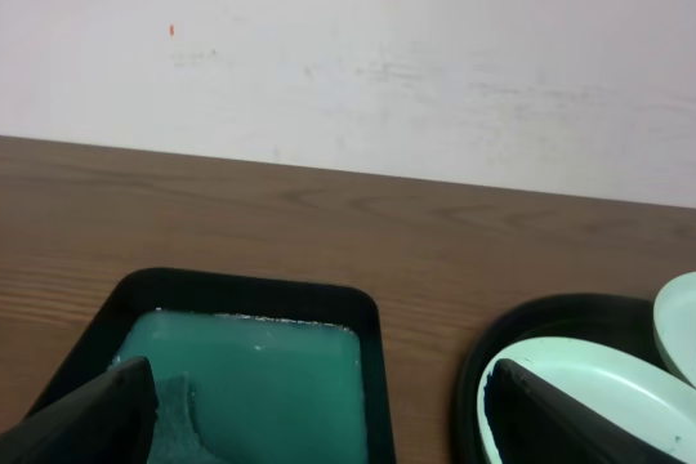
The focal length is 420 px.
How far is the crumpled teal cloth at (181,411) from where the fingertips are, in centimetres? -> 17.9 centimetres
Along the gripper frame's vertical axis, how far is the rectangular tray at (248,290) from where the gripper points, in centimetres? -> down by 10.6 centimetres
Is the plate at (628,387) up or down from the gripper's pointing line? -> down
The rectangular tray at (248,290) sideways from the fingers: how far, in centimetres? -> left by 5.6 centimetres
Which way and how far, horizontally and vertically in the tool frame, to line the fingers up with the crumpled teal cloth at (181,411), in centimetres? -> left by 8.0 centimetres; down by 12.6 centimetres
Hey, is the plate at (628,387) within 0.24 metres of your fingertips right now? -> no
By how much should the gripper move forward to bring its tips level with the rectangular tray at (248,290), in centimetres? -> 19.3 centimetres
